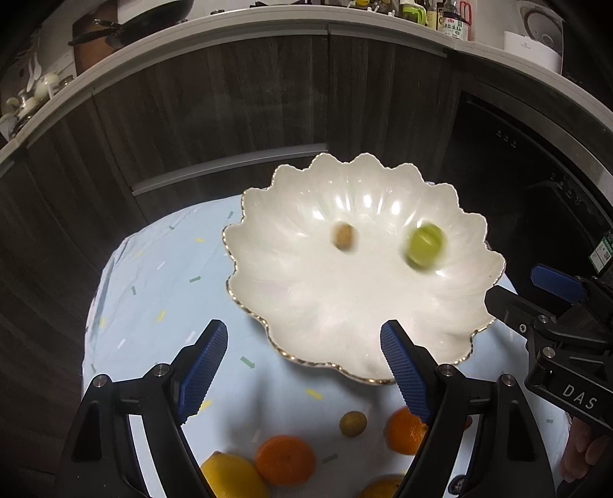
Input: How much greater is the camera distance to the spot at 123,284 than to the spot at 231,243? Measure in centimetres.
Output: It's 3.8 centimetres deeper.
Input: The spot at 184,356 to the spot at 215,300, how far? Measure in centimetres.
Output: Close to 16.9 centimetres.
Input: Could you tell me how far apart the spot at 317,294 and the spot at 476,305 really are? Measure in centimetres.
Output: The distance is about 16.2 centimetres.
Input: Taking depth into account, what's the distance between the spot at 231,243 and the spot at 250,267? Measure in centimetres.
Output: Looks like 2.8 centimetres.
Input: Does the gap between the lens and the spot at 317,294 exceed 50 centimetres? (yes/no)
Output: no
